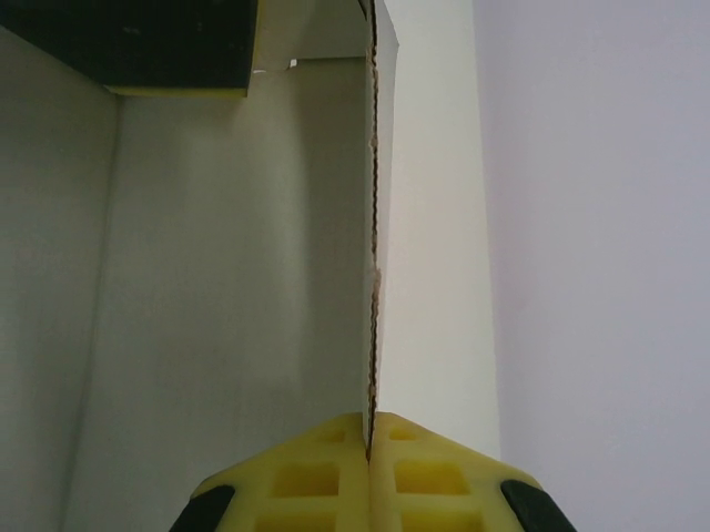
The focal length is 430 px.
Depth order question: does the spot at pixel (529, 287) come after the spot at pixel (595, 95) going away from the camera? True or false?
True
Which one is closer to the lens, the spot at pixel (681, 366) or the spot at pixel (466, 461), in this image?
The spot at pixel (466, 461)
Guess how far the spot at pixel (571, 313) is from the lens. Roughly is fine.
Around 19 in
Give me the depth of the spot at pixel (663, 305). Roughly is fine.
Around 17 in
